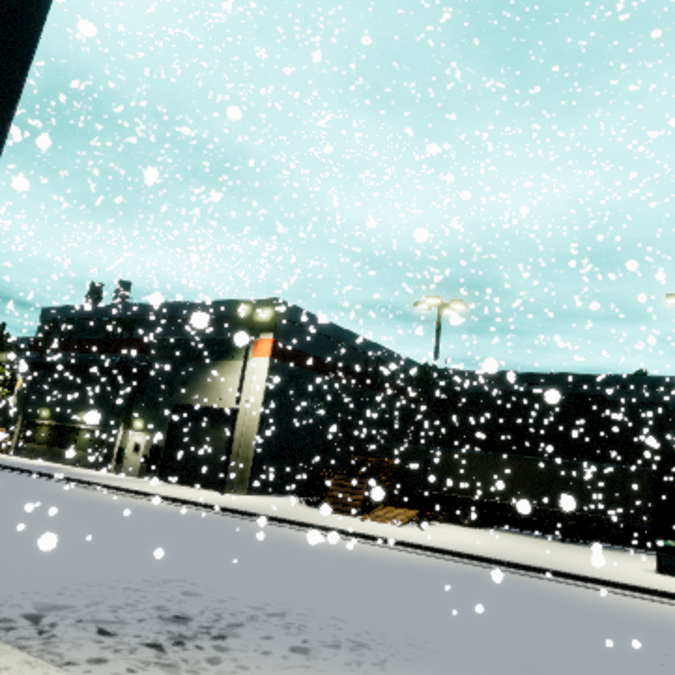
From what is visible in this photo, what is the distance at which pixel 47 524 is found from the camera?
59.1ft

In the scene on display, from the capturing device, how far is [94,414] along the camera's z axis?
620 centimetres

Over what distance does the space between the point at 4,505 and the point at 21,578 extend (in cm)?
1049

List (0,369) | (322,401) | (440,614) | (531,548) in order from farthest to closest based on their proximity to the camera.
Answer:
(0,369)
(322,401)
(531,548)
(440,614)

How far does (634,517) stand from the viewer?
28941 mm

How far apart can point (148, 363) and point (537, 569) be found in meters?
28.4

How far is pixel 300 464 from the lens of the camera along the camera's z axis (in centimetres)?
3545

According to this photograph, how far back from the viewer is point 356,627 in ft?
35.5

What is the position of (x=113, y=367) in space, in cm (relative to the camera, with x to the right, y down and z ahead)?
(-1426, 171, 3981)

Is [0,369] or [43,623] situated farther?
[0,369]

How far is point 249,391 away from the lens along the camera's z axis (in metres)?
35.0

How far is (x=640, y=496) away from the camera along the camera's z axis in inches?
1141

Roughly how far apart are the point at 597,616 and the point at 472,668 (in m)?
6.25

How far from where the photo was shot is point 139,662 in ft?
26.6

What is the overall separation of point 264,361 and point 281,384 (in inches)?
79.2

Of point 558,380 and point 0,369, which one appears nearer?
point 558,380

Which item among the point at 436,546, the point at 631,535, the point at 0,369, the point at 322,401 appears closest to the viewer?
the point at 436,546

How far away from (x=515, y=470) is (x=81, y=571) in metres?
24.7

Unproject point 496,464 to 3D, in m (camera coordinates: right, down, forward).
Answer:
(8.79, 6.81, 33.06)

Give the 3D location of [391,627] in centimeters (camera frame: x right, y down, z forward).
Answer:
(100, 504, 1108)

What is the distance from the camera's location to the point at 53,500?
2379 cm

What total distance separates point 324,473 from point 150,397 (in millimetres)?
13673

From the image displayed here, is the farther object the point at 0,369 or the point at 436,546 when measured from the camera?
the point at 0,369
